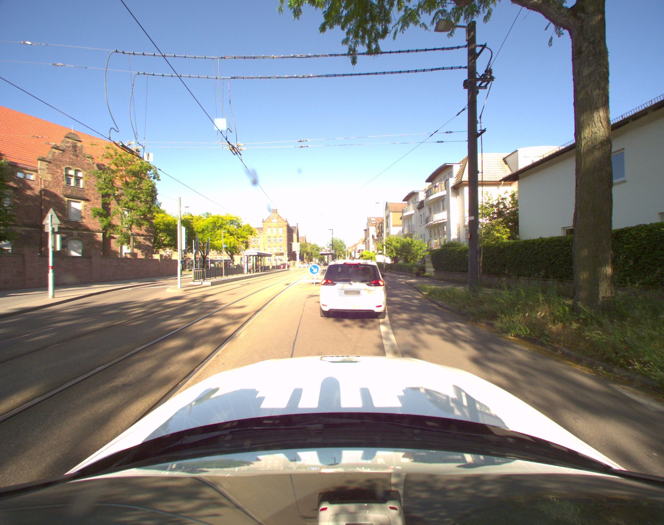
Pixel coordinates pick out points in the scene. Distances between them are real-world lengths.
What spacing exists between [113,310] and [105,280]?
690 inches

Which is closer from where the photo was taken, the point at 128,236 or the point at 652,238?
the point at 652,238

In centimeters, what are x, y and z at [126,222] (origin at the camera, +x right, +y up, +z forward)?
(-2562, 465, 3022)

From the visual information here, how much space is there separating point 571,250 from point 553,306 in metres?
1.12

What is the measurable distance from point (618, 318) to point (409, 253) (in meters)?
25.8

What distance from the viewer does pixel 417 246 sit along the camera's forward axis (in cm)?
2958

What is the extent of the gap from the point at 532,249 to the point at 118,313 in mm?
15111

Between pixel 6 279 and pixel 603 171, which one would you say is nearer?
pixel 603 171

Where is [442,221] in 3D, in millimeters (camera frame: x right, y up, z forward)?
(11027, 4073, 25991)

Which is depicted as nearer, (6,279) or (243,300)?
(243,300)

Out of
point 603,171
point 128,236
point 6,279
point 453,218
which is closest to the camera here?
point 603,171

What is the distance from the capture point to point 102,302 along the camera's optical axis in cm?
1065

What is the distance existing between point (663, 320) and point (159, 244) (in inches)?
2714

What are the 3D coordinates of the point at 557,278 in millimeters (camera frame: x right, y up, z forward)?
(5102, -401, 5735)

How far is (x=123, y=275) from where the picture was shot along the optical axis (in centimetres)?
2369

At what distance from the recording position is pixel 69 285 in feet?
58.4

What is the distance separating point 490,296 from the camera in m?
6.51

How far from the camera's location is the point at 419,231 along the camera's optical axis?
34.3 metres

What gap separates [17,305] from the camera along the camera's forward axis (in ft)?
31.1

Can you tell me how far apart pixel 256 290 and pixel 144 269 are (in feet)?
66.8

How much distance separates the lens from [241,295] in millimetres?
12276

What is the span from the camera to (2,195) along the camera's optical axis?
50.1 ft

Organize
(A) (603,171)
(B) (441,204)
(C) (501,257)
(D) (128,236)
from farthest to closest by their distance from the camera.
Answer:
(D) (128,236) → (B) (441,204) → (C) (501,257) → (A) (603,171)
